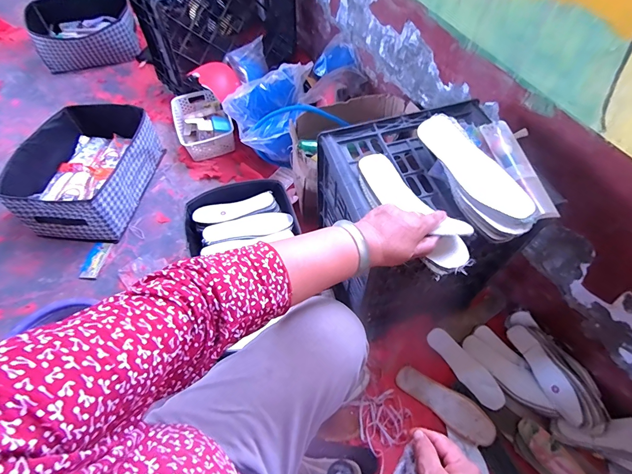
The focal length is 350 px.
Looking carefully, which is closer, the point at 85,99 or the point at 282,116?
the point at 282,116

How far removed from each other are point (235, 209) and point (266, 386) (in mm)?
632

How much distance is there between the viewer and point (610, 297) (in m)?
0.675

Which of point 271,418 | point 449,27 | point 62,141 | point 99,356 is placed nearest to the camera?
point 99,356

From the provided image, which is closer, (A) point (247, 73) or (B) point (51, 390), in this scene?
(B) point (51, 390)

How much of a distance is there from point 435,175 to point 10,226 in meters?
1.320

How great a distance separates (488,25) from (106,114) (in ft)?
3.982

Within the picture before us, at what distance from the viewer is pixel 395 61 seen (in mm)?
1050

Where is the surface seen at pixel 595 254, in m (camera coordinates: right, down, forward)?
(0.547, 0.035, 0.678)

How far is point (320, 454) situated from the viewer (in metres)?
0.766

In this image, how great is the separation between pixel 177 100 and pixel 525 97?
1205mm

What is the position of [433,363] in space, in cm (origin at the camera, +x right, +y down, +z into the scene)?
(29.1, 31.4, 85.8)

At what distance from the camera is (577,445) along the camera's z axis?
2.484 feet

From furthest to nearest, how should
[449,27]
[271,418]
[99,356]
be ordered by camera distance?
[449,27] → [271,418] → [99,356]

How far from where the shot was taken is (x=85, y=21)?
1.736 m

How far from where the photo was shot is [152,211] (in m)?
1.156

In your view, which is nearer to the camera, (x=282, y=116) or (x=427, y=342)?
(x=427, y=342)

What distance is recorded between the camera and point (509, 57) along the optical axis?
700 mm

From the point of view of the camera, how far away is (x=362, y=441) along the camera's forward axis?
0.764 metres

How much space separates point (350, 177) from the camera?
58.7 centimetres

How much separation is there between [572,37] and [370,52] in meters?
0.705

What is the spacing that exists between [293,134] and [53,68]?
4.593ft

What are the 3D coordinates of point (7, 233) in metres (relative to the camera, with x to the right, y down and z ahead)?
(-1.004, -0.011, 1.126)
